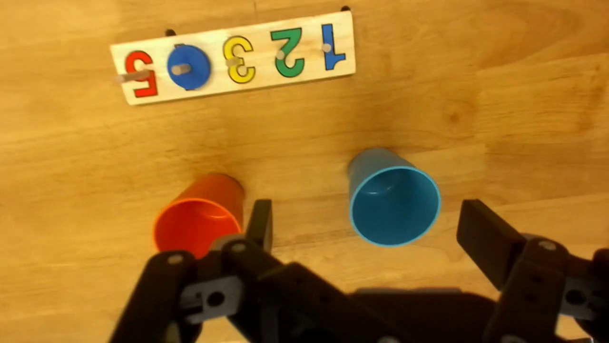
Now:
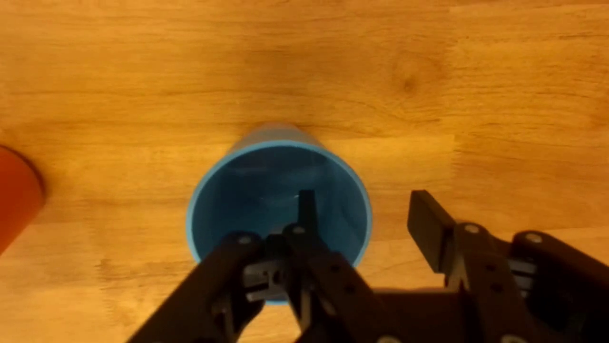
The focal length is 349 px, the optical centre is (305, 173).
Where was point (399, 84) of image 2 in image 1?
[447, 117]
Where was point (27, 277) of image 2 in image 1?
hidden
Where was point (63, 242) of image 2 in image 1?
hidden
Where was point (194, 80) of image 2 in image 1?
[327, 129]
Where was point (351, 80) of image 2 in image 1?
[417, 118]
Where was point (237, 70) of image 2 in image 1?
[351, 121]
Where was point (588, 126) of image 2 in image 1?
[575, 130]
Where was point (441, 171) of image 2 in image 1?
[477, 166]
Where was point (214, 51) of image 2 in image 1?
[338, 112]
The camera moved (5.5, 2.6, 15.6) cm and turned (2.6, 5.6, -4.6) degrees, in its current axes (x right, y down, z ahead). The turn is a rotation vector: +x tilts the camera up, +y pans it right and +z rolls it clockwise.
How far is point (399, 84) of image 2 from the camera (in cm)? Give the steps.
In image 1: (447, 117)
Lens distortion: small
Corrected for the turn = (447, 117) rotated by (-2.6, -5.6, 4.6) degrees = (411, 145)
Parallax in y = 145 - 84 = 61 px
Pixels from centre = 145 - 173 = -28 px
Depth = (focal length * move down - pixels from centre * move ahead) / parallax = (349 * 2.6 - (-28) * 15.6) / 61 = (907.4 - (-436.8)) / 61 = 1344.2 / 61 = 22.0 cm
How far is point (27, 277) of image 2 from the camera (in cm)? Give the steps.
In image 1: hidden, so can't triangulate
Depth by eye: about 23.9 cm
